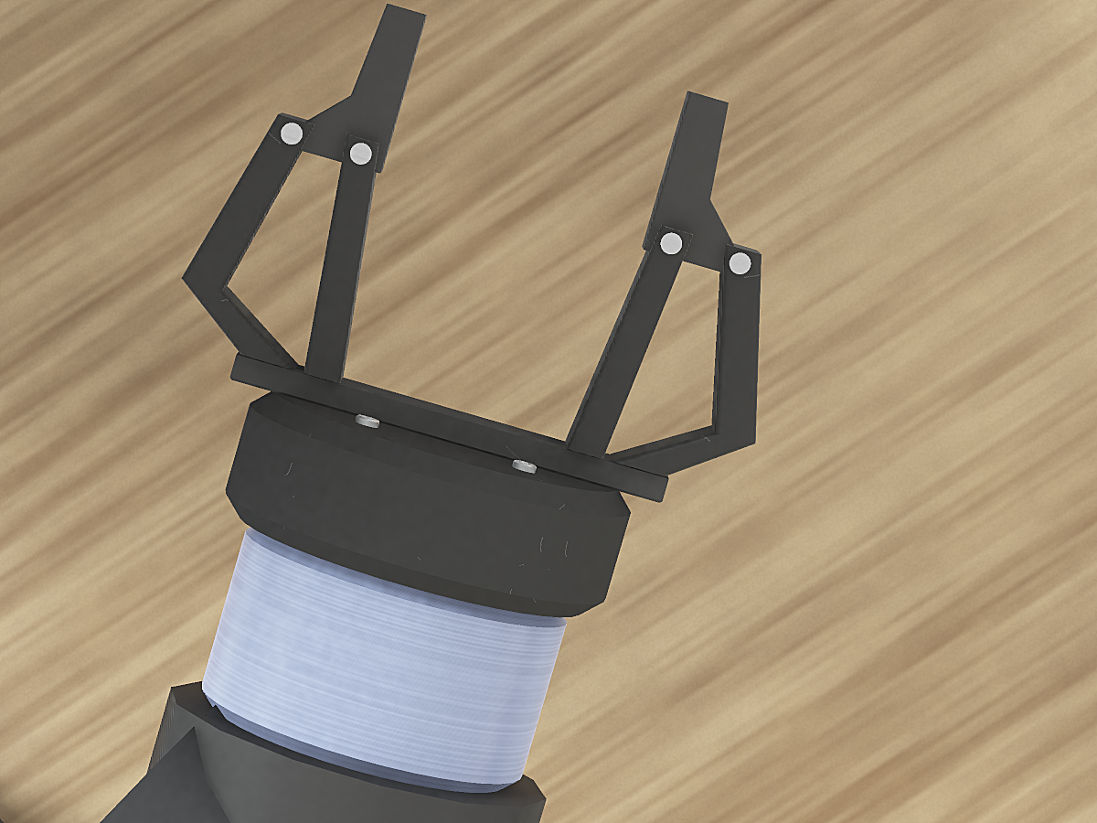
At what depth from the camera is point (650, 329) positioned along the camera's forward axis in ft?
2.888

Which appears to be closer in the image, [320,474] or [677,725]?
[320,474]

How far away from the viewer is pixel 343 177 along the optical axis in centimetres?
87.7

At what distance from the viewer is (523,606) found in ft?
2.835

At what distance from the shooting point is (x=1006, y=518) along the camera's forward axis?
3.896 feet

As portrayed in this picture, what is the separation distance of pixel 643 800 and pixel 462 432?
1.059 feet

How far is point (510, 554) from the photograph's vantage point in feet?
2.810

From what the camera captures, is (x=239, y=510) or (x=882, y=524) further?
(x=882, y=524)

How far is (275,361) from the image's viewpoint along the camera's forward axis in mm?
881

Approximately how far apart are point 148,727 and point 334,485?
13.74 inches

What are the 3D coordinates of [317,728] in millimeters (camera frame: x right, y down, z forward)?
(-47, 65, 863)

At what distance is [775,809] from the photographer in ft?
3.894

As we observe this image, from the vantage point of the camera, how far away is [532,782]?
35.88 inches

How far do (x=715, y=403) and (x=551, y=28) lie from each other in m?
0.323

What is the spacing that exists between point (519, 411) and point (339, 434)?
0.333 meters

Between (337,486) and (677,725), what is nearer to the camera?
(337,486)

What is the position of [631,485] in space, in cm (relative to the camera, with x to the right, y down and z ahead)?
(1.7, 1.6, 88.7)

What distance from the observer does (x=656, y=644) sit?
3.898ft

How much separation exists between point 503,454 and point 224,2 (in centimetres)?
34.1

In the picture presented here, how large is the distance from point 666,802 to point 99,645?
0.167 metres

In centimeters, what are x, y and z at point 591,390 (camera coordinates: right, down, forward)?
(0.9, -0.5, 88.4)
